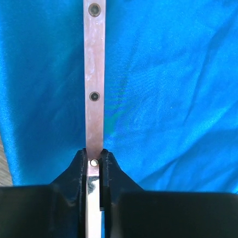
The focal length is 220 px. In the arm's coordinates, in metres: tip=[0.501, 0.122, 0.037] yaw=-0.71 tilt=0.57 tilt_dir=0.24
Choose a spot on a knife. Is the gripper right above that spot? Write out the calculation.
Knife: at (94, 82)
Spot straight below the gripper: (97, 157)
Error right in the picture ≈ -0.001 m
Error up in the picture ≈ 0.052 m
Picture right, in the arm's axes = (cos(yaw), sin(yaw)) = (cos(-0.71), sin(-0.71)) = (0.758, -0.652)
Picture up, in the arm's axes = (-sin(yaw), cos(yaw)) = (0.652, 0.758)
Move = error right * picture right + error up * picture up = -0.001 * (0.758, -0.652) + 0.052 * (0.652, 0.758) = (0.033, 0.040) m
Goal = tip + move = (0.501, 0.122) + (0.033, 0.040) = (0.534, 0.162) m
Distance to move = sqrt(0.033^2 + 0.040^2) = 0.052 m
Lined up (within 0.02 m)? 0.052 >= 0.02, so no
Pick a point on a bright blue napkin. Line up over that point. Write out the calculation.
Bright blue napkin: at (188, 82)
Spot straight below the gripper: (97, 157)
Error right in the picture ≈ 0.081 m
Error up in the picture ≈ 0.044 m
Picture right, in the arm's axes = (cos(yaw), sin(yaw)) = (cos(-0.71), sin(-0.71)) = (0.758, -0.652)
Picture up, in the arm's axes = (-sin(yaw), cos(yaw)) = (0.652, 0.758)
Move = error right * picture right + error up * picture up = 0.081 * (0.758, -0.652) + 0.044 * (0.652, 0.758) = (0.090, -0.019) m
Goal = tip + move = (0.501, 0.122) + (0.090, -0.019) = (0.591, 0.103) m
Distance to move = sqrt(0.090^2 + (-0.019)^2) = 0.092 m
Lined up before moving (within 0.02 m)? 0.092 >= 0.02, so no
